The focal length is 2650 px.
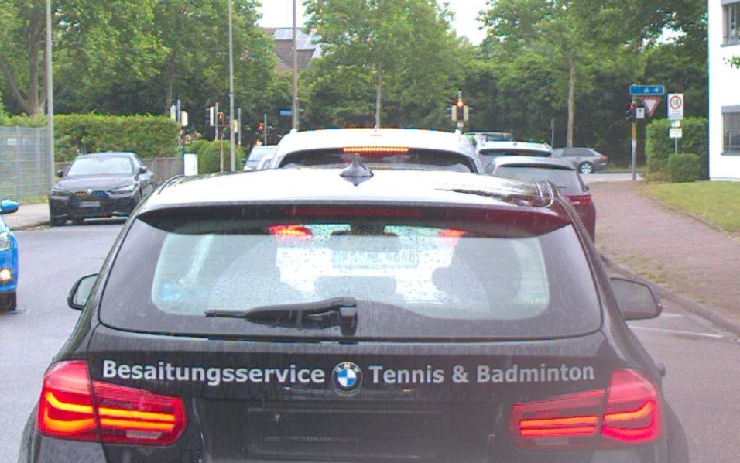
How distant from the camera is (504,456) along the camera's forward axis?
20.6 feet

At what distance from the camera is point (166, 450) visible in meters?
6.31

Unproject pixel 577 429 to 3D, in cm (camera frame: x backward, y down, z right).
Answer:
(-624, 46, 48)

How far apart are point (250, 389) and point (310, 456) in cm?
22

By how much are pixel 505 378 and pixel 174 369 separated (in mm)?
778

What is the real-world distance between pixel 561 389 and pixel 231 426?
804mm

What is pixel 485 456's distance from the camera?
6.26 m

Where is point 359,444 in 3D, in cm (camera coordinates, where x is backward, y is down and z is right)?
(-629, 50, -3)

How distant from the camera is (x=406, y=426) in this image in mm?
6219

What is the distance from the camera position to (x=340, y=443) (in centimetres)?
632

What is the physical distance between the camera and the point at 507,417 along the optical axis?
6.15 metres

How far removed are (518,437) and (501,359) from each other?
21 cm

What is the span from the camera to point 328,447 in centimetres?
632

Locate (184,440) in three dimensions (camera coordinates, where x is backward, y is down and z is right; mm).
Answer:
(-6286, 494, -440)

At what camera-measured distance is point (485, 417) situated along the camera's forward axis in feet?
20.6

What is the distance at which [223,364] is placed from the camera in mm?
6266
